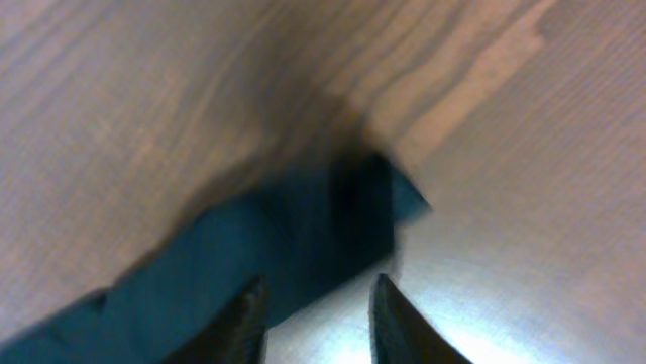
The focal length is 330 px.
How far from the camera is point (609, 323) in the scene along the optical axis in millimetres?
166

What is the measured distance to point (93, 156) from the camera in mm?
208

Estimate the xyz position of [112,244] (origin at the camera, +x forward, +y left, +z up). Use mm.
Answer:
(206, 132, -40)

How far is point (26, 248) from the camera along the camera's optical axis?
0.215 m

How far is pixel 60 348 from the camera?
0.213m

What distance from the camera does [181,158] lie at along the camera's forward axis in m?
0.199

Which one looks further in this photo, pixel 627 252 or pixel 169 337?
pixel 169 337

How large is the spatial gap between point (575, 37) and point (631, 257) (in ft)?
0.377

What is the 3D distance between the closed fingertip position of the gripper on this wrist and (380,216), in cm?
9.5

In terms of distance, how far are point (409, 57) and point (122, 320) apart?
0.236 metres

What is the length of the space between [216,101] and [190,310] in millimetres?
128

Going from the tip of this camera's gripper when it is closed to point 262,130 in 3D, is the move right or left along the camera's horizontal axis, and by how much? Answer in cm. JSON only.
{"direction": "left", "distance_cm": 3.3}

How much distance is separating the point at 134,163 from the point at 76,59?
0.259 ft

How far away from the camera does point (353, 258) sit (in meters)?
0.185

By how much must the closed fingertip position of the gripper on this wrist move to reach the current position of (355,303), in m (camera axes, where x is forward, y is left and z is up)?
(0.090, -0.020, -0.035)

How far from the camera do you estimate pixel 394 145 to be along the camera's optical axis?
18.1 centimetres

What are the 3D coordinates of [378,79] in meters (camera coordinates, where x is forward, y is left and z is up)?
(0.181, -0.032, 0.056)

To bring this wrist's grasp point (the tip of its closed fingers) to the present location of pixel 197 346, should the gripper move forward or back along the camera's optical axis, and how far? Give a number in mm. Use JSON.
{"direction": "back", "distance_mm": 37}

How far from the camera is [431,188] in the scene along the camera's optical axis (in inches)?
7.00

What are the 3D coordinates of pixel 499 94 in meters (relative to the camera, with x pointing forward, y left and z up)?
(0.172, -0.095, 0.045)

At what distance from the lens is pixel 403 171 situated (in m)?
0.180

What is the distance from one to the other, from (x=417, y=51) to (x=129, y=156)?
0.600ft

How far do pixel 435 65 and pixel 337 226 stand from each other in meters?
0.104

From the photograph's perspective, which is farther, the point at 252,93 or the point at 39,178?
the point at 39,178

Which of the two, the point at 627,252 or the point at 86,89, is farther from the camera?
the point at 86,89
